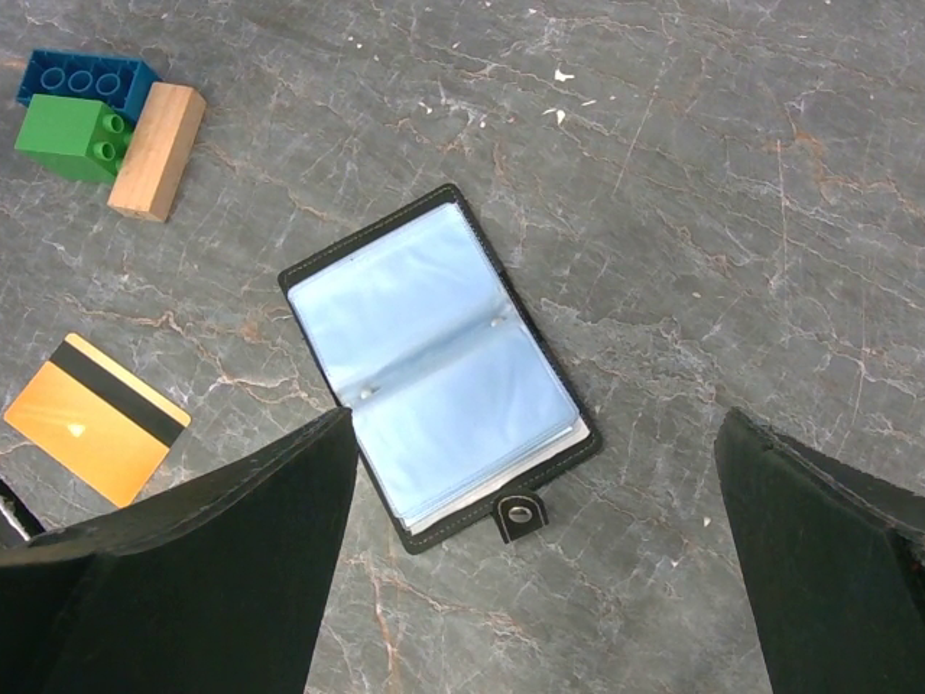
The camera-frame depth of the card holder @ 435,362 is 30.1 centimetres.
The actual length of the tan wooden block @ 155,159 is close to 7.7 centimetres.
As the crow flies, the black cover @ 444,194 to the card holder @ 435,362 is 9.0 centimetres.
